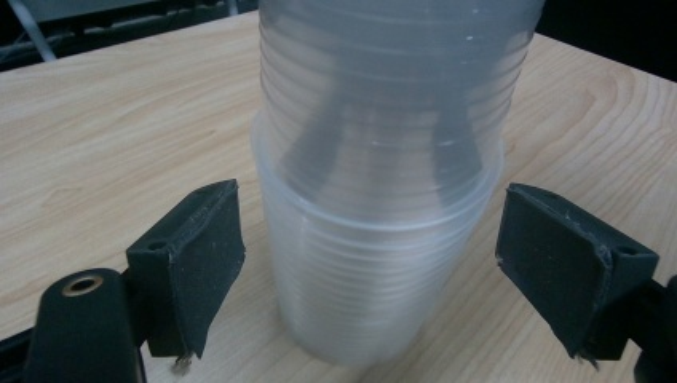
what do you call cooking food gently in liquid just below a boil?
simmering
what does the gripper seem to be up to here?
it looks like it's lining up to grab, or has just let go of, the stacked plastic containers.
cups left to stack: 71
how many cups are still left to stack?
there are 71 cups left to stack.
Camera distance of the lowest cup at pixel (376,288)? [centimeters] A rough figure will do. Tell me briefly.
11 cm or so.
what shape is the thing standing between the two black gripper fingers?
it's round like a cylinder, narrowing towards the bottom.
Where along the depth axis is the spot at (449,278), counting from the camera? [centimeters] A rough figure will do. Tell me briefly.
Maybe 18 cm.
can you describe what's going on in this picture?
see-through plastic cups are stacked on a table with a light wood grain. a black gripper finger sits on either side of them, and the background at the top is dark.
